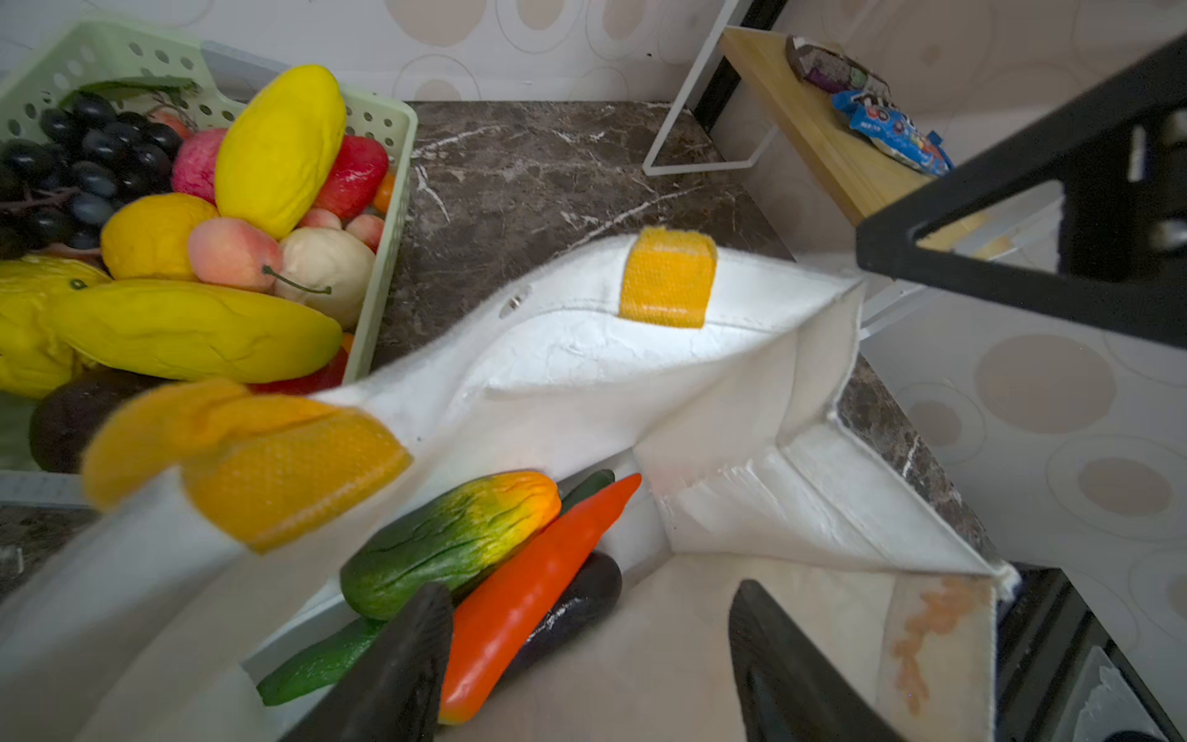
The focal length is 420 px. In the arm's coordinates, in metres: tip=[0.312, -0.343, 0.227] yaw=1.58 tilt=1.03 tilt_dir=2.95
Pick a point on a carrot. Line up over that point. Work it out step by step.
Carrot: at (526, 595)
Where the gripper would land: (493, 623)
Error right in the image ≈ 0.017 m
Error up in the image ≈ 0.012 m
Image right, in the arm's axes = (cos(yaw), sin(yaw)) = (cos(1.58), sin(1.58)) = (-0.009, 1.000)
Image up, in the arm's axes = (-sin(yaw), cos(yaw)) = (-1.000, -0.009)
Move = error right * image right + error up * image up = 0.017 * (-0.009, 1.000) + 0.012 * (-1.000, -0.009) = (-0.012, 0.017) m
New position = tip + move = (0.312, -0.343) + (-0.012, 0.017) = (0.300, -0.326) m
Distance to move = sqrt((-0.012)^2 + 0.017^2) = 0.021 m
Lined up before the move (within 0.02 m)? 0.021 >= 0.02, so no
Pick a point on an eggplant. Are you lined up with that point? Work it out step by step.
Eggplant: at (595, 585)
Where the gripper would land: (493, 623)
Error right in the image ≈ 0.067 m
Error up in the image ≈ 0.020 m
Image right, in the arm's axes = (cos(yaw), sin(yaw)) = (cos(1.58), sin(1.58)) = (-0.009, 1.000)
Image up, in the arm's axes = (-sin(yaw), cos(yaw)) = (-1.000, -0.009)
Move = error right * image right + error up * image up = 0.067 * (-0.009, 1.000) + 0.020 * (-1.000, -0.009) = (-0.021, 0.067) m
New position = tip + move = (0.312, -0.343) + (-0.021, 0.067) = (0.291, -0.276) m
Distance to move = sqrt((-0.021)^2 + 0.067^2) = 0.070 m
Lined up (within 0.02 m)? 0.070 >= 0.02, so no
